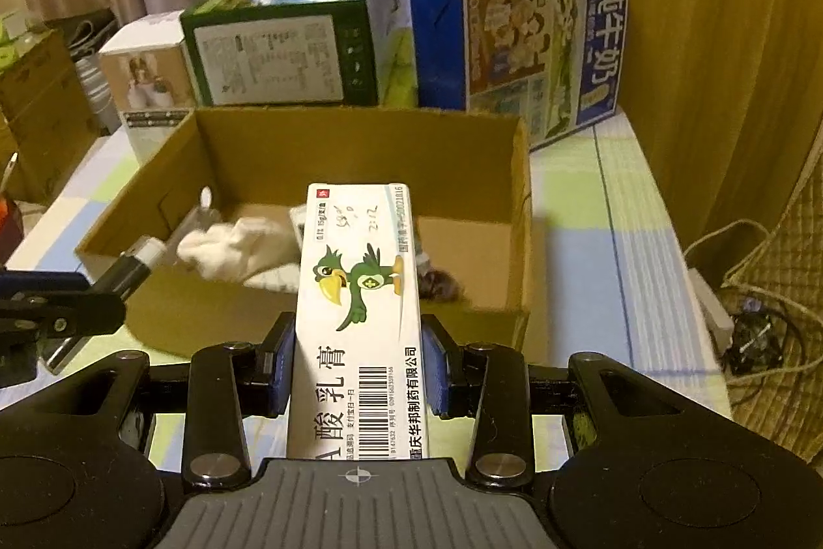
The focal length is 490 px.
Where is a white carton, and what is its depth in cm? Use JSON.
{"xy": [356, 402], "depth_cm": 12.0}
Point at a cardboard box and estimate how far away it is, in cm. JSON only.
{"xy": [522, 34], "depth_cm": 47.3}
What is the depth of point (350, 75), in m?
0.48
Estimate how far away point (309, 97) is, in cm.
50.0
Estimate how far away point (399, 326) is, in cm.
13.4
